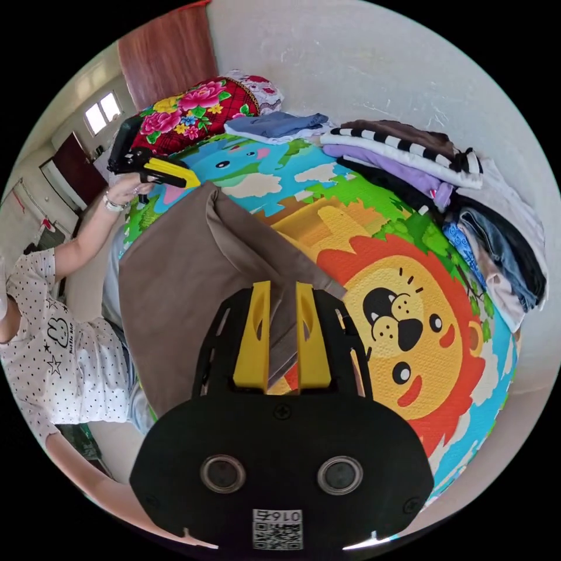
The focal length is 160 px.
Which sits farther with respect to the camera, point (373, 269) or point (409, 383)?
point (373, 269)

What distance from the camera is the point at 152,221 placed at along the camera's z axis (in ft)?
1.604

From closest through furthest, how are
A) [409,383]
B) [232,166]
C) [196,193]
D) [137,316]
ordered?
[409,383] → [137,316] → [196,193] → [232,166]

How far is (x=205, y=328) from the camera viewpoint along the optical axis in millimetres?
265

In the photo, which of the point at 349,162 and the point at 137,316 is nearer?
the point at 137,316

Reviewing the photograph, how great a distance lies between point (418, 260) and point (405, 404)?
1.084ft

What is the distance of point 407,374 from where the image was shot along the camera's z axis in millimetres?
227

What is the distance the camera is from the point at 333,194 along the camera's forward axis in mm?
441

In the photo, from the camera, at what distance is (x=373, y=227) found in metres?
0.378

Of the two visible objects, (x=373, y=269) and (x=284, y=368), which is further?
(x=373, y=269)

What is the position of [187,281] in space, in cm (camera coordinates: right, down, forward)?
(-19.8, -0.5, 32.3)

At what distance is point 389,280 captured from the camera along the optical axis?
31.3cm

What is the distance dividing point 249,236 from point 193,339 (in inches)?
9.58

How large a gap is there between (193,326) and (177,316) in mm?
50

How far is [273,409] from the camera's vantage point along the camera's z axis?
0.046 meters

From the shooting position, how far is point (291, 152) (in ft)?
1.923

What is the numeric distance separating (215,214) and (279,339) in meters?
0.340

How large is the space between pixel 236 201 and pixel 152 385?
535 millimetres

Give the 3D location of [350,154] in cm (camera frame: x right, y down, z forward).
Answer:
(26.6, -48.1, 46.6)

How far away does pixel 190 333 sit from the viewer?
278 millimetres

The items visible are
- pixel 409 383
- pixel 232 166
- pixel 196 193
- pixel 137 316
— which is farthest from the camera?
pixel 232 166

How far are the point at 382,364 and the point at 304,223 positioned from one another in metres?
0.359

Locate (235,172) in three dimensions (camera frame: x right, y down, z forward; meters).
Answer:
(-0.174, -0.440, 0.548)
